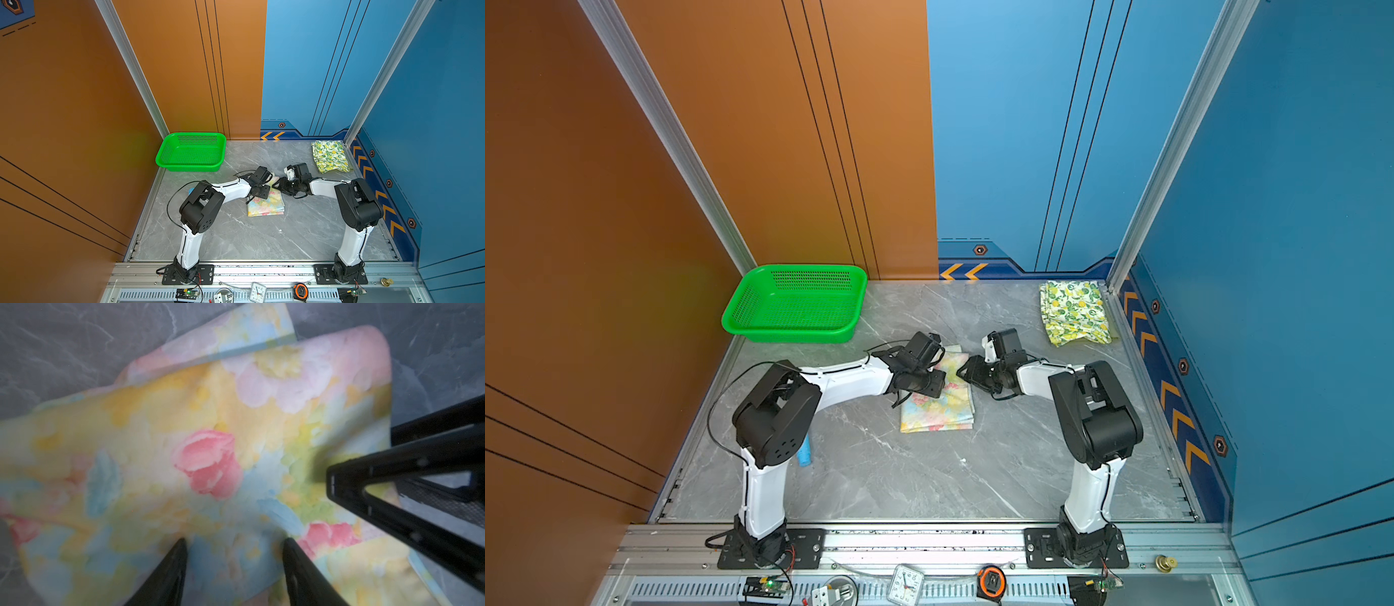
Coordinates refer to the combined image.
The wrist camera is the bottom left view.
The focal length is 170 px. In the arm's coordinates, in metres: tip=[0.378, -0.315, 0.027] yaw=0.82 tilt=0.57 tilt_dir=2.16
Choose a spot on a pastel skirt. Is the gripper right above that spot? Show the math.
Pastel skirt: pixel (210, 460)
Spot straight below the gripper: (237, 547)
Error right in the image ≈ -0.016 m
Error up in the image ≈ 0.045 m
Image right, in the arm's axes = (cos(yaw), sin(yaw)) = (cos(0.82), sin(0.82)) = (0.682, 0.731)
Image up, in the arm's axes = (-sin(yaw), cos(yaw)) = (-0.731, 0.682)
Move = error right · image right + error up · image up = -0.016 · (0.682, 0.731) + 0.045 · (-0.731, 0.682) = (-0.044, 0.019) m
Goal = tip + move = (0.378, -0.315) + (-0.044, 0.019) = (0.334, -0.296) m
Length of the move = √((-0.044)² + 0.019²) = 0.048 m
Lined up (within 0.02 m)? 0.048 ≥ 0.02, so no
